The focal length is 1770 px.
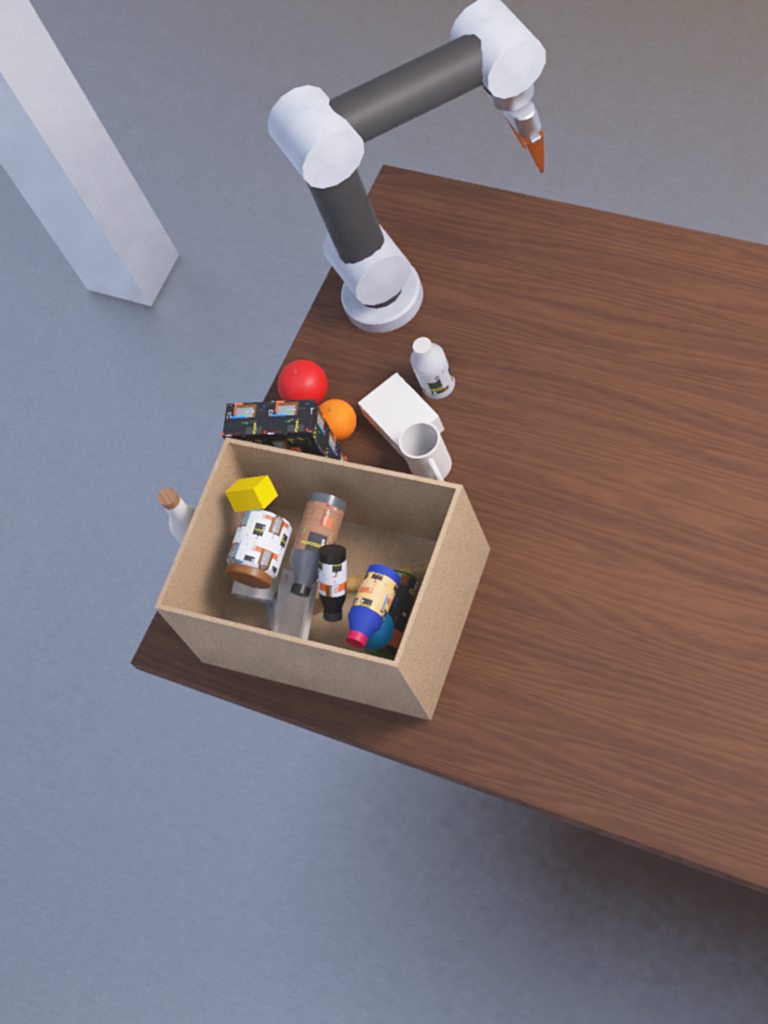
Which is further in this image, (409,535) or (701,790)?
(409,535)

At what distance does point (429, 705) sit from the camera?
2696mm

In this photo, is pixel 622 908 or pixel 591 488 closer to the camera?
pixel 591 488

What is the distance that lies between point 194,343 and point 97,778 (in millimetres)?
1084

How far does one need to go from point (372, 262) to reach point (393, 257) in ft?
0.124

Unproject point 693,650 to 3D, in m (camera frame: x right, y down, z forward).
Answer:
(0.467, 0.209, 2.664)

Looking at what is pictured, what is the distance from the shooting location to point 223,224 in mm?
4361

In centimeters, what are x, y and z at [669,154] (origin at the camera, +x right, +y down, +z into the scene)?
(66.7, -83.5, 412.9)

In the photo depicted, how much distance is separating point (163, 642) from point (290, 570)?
0.263 m

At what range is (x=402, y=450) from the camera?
284.5 centimetres

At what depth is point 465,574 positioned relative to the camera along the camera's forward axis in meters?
2.733

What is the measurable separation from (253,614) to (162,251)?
5.395 feet

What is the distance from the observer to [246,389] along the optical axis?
411.8 cm

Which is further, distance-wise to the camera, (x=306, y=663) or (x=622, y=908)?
(x=622, y=908)

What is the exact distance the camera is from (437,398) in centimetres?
297.8

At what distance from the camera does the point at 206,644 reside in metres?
2.756

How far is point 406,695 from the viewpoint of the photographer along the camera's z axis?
2639 millimetres

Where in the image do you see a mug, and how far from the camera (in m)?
(425, 451), 2.933 m
